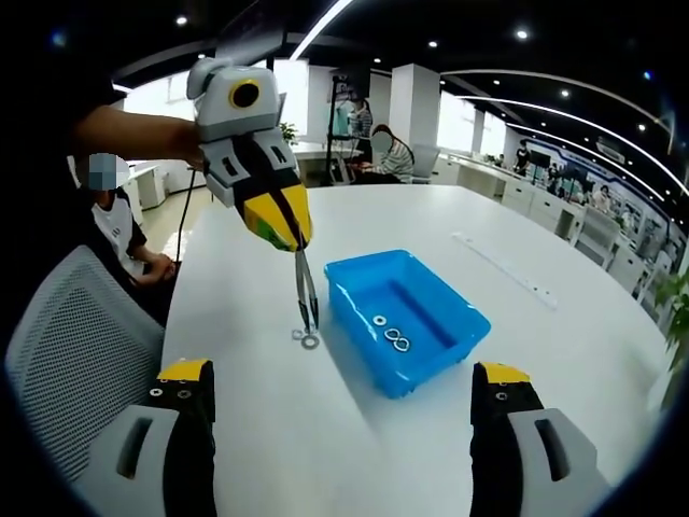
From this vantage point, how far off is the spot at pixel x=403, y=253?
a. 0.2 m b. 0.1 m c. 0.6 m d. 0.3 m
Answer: d
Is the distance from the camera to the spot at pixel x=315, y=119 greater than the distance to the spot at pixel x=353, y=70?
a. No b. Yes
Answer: b
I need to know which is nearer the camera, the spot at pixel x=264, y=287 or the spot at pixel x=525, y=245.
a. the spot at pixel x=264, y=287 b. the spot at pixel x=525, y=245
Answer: a
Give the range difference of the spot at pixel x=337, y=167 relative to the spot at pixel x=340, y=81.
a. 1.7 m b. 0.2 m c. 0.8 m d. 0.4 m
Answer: c
